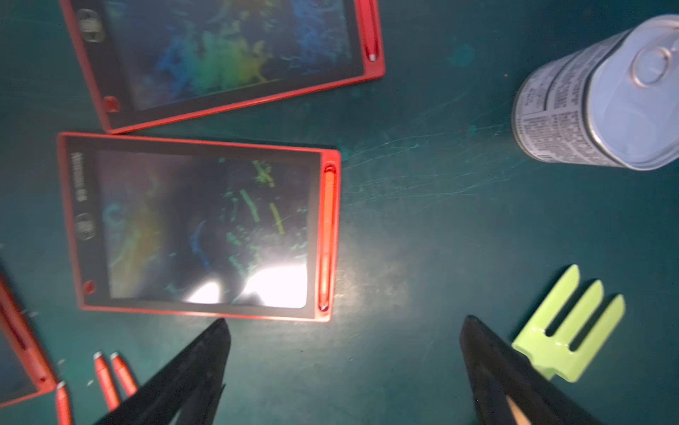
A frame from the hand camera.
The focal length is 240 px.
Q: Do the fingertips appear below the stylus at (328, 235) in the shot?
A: Yes
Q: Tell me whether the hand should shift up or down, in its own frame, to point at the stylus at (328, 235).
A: Down
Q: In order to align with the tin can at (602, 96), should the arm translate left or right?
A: Right
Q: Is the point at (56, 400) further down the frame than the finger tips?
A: Yes
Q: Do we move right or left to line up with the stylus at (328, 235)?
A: Left
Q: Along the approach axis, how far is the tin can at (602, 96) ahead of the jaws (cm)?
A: 8.2 centimeters
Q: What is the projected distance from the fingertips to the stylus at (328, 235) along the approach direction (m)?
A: 0.110 meters
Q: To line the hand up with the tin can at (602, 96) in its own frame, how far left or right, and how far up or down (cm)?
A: Right: 14.7 centimeters, up: 7.6 centimeters
